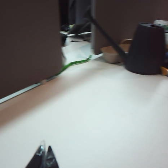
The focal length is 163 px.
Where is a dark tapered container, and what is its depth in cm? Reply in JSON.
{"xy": [148, 48], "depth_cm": 58.9}
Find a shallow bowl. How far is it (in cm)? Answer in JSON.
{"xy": [114, 53], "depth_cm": 70.4}
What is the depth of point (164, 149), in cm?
34.2
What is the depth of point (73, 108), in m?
0.474
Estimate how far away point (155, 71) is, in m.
0.618
